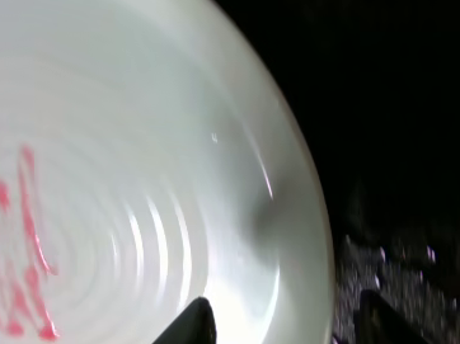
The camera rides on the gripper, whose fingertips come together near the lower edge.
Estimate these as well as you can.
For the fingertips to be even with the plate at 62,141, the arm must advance 4.2 cm.
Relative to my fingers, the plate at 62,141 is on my left.
